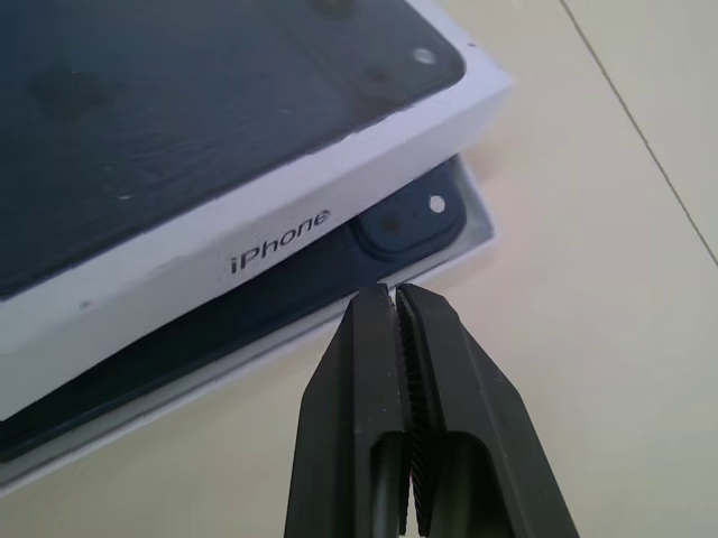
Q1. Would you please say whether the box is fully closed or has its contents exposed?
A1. Open, contents exposed

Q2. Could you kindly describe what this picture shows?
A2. A dark gripper points toward a white iPhone box whose upper part rests at an angle over a lower part holding a dark phone, all on a pale surface.

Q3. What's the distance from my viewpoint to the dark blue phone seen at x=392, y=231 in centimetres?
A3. 15.4

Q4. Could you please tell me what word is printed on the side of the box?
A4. iPhone

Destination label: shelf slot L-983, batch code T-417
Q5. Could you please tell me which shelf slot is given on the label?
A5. The shelf slot is L-983.

